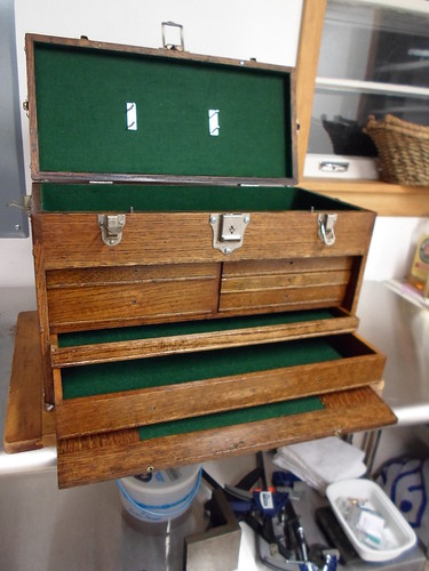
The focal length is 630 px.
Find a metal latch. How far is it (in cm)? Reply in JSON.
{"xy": [228, 231], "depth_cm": 94.8}
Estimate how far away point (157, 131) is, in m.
1.150
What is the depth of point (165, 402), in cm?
89.8
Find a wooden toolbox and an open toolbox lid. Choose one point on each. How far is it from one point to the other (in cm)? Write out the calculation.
Wooden toolbox: pixel (188, 262), depth ≈ 95.1 cm
Open toolbox lid: pixel (157, 114), depth ≈ 114.8 cm
Offset in the image plane ≈ 28.5 cm
Depth offset = 114.8 - 95.1 = 19.7 cm
Straight-line distance = sqrt(offset in the image plane^2 + depth offset^2) = sqrt(28.5^2 + 19.7^2) = 34.6 cm
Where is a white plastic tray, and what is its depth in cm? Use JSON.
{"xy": [379, 505], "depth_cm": 135.5}
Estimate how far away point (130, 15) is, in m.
1.248
